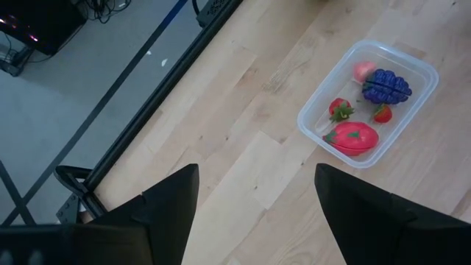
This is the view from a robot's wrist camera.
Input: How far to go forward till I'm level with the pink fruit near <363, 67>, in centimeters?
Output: The pink fruit near <363, 67> is 28.2 centimeters ahead.
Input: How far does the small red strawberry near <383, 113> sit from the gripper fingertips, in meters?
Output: 0.316 meters, roughly.
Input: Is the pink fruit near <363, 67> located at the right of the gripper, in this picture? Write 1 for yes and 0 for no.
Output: 1
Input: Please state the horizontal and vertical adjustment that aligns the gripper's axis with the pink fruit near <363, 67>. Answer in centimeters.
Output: The in-plane displacement from the gripper axis to the pink fruit near <363, 67> amounts to 18.3 centimeters to the right and 2.8 centimeters up.
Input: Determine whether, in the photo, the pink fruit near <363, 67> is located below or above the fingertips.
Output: In the photo, the pink fruit near <363, 67> is above the fingertips.
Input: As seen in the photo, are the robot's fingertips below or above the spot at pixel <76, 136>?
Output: The robot's fingertips appear below the spot at pixel <76, 136> in the photo.
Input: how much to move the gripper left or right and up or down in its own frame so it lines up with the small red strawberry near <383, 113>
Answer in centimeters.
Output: Move the gripper 20.3 centimeters to the right and 3.4 centimeters down.
